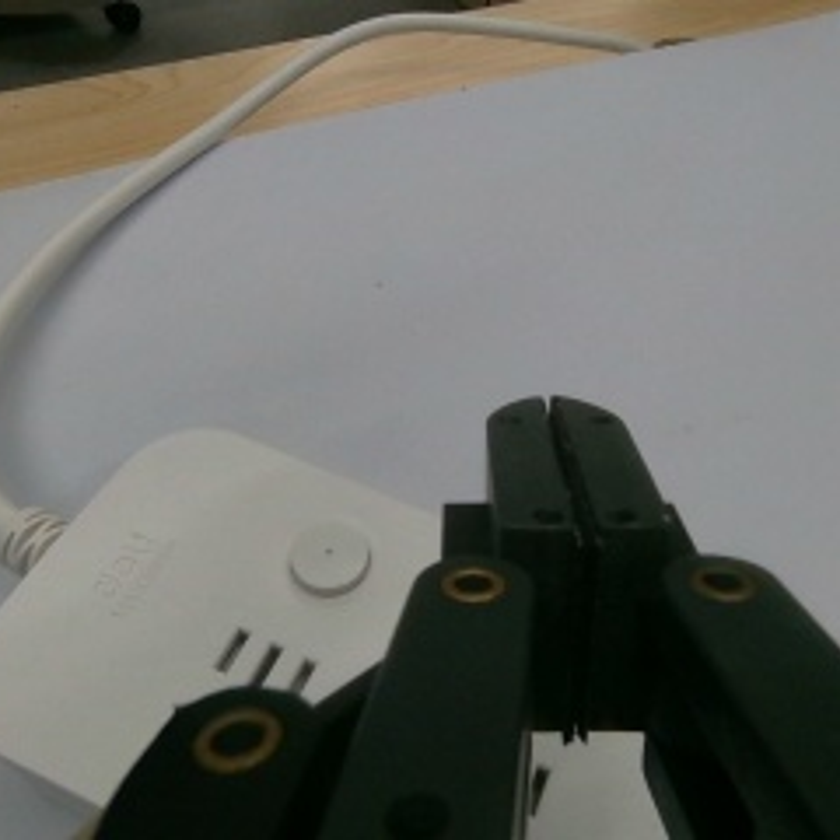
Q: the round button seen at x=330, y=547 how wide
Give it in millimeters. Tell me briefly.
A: Approximately 14 mm.
